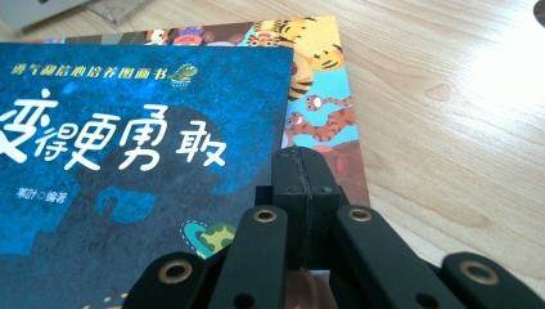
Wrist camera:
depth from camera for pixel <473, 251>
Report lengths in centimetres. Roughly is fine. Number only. 12
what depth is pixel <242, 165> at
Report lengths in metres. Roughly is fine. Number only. 0.10
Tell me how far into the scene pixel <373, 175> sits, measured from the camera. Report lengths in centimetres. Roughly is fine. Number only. 13
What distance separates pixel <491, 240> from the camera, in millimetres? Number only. 116
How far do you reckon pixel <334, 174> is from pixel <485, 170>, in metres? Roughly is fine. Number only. 0.08
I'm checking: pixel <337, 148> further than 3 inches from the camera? Yes.
